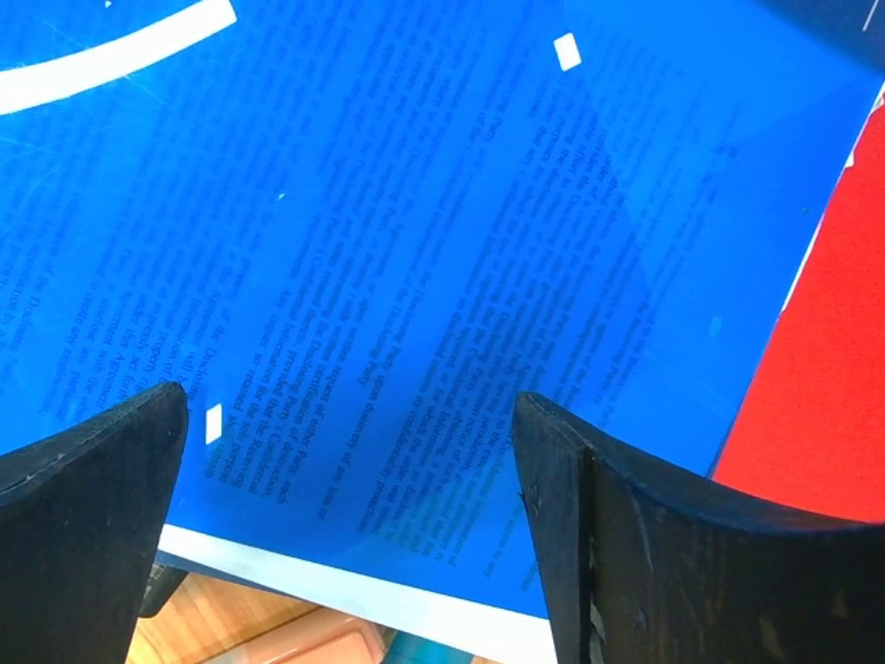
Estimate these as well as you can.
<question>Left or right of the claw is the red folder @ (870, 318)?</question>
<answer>Right.</answer>
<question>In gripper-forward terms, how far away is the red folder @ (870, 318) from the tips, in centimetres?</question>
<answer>4.5 cm.</answer>
